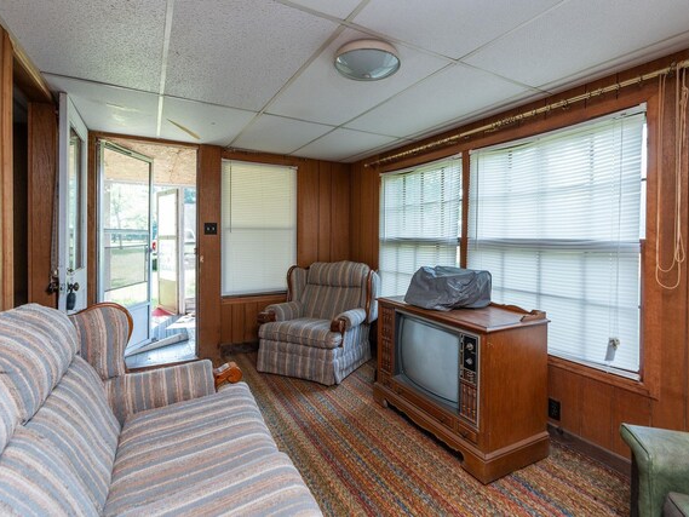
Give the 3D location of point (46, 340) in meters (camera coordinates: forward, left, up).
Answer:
(1.32, 1.05, -0.29)

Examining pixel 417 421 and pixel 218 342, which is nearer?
pixel 417 421

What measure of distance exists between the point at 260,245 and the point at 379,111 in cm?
223

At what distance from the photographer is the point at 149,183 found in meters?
4.22

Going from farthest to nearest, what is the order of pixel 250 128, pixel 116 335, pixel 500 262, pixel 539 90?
pixel 250 128 > pixel 500 262 > pixel 539 90 > pixel 116 335

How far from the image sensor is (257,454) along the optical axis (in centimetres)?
138

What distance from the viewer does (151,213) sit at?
4.26 m

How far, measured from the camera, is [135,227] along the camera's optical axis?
13.6 ft

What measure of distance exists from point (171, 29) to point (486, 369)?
2286 mm

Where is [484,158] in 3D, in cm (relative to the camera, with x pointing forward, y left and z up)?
(284, -111, 79)

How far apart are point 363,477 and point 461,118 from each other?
102 inches

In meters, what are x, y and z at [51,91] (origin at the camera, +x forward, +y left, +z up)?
(2.49, 1.93, 1.11)

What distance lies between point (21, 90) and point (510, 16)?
284 centimetres

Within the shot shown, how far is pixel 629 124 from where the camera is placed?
1.97 meters

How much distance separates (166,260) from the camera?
21.4 feet

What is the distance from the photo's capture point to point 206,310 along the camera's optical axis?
3.97 meters

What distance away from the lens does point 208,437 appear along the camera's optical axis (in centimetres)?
151

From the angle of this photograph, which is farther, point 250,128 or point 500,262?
point 250,128

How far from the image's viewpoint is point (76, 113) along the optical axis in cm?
277

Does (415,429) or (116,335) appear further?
(415,429)

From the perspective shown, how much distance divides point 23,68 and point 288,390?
108 inches

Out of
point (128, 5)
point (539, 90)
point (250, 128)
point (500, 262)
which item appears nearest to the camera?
point (128, 5)

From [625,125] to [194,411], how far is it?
8.91 feet
